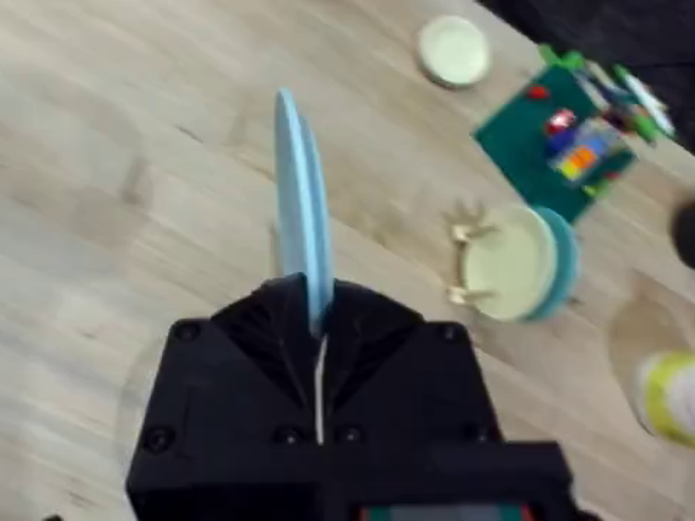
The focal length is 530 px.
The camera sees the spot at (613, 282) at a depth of 0.651 metres.
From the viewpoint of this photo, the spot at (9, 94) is 0.460 metres away.
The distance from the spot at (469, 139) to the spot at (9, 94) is 0.469 metres.
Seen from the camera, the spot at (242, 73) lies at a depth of 0.530 metres.
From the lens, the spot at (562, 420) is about 0.610 metres away.
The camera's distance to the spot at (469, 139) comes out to 0.607 metres.
